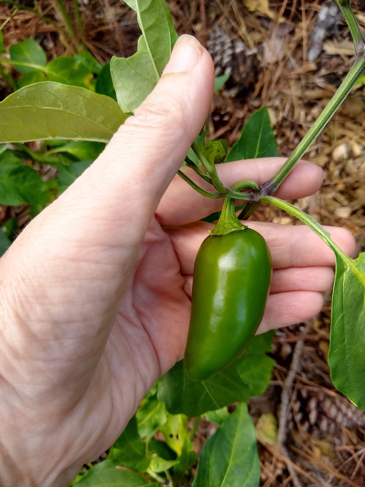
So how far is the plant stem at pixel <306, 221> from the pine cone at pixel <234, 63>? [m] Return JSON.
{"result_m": 0.201}
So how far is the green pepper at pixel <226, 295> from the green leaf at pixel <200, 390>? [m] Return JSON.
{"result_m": 0.085}
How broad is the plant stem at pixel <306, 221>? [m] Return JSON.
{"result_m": 0.003}
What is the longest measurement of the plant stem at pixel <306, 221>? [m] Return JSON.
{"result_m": 0.044}
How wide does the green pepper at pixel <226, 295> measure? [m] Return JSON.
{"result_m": 0.032}
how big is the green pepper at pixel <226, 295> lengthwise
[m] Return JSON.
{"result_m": 0.078}
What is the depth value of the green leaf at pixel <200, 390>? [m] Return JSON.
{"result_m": 0.313}
